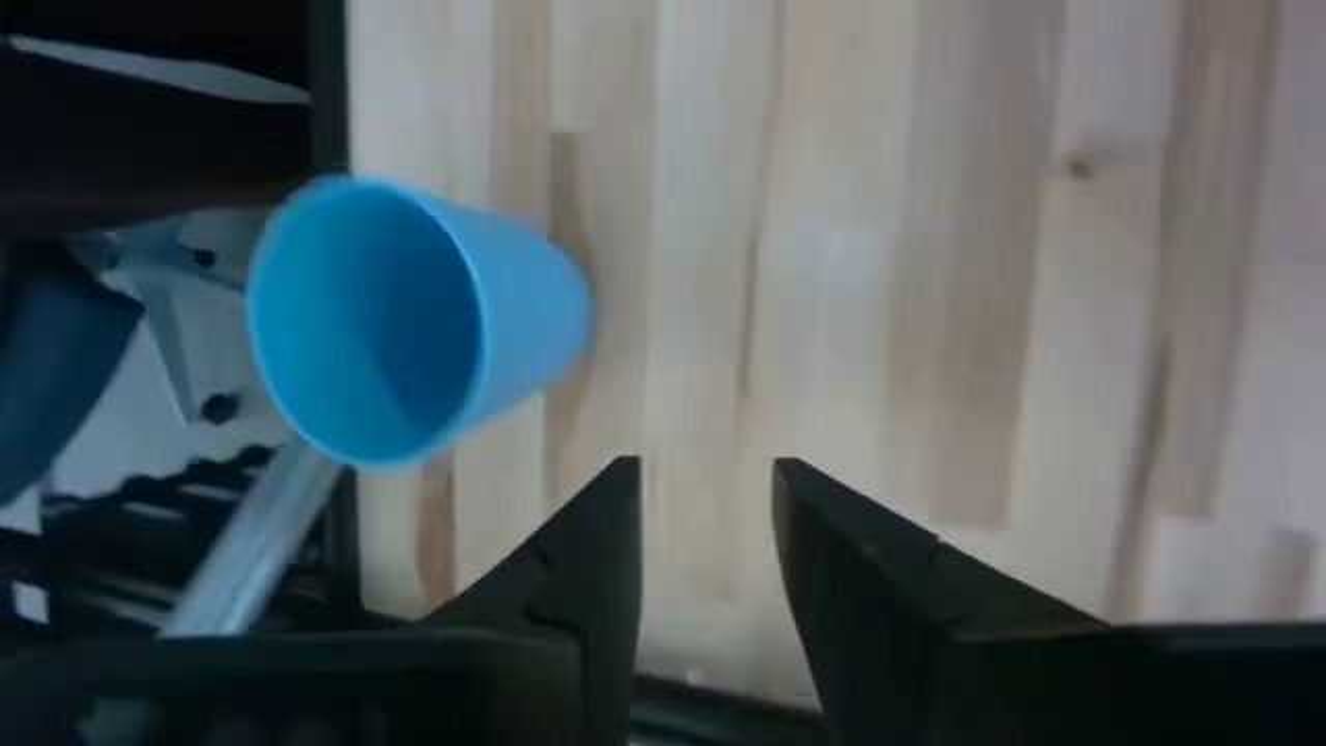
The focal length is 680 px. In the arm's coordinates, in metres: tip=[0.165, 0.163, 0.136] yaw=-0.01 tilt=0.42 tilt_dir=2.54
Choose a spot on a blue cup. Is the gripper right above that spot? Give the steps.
Blue cup: pixel (485, 289)
Going straight down, the gripper lands at: (830, 371)
Offset right in the picture: about -0.076 m
Offset up in the picture: about 0.029 m
Picture right, in the arm's axes = (cos(yaw), sin(yaw)) = (cos(-0.01), sin(-0.01)) = (1.000, -0.010)
Picture up, in the arm's axes = (-sin(yaw), cos(yaw)) = (0.010, 1.000)
Move = offset right * picture right + offset up * picture up = -0.076 * (1.000, -0.010) + 0.029 * (0.010, 1.000) = (-0.076, 0.030) m
Target = tip + move = (0.165, 0.163) + (-0.076, 0.030) = (0.089, 0.193) m
Length of the move = sqrt((-0.076)^2 + 0.030^2) = 0.082 m
Lined up (within 0.02 m)? 0.082 >= 0.02, so no
